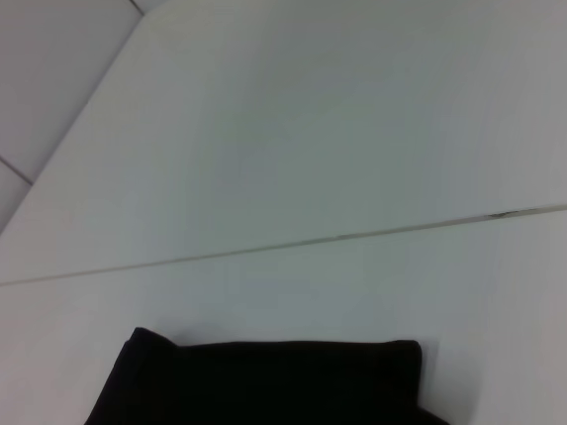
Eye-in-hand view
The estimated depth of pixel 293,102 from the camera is 59.7 cm.
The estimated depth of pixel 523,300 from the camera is 32.1 cm.
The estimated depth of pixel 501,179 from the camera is 38.3 cm.
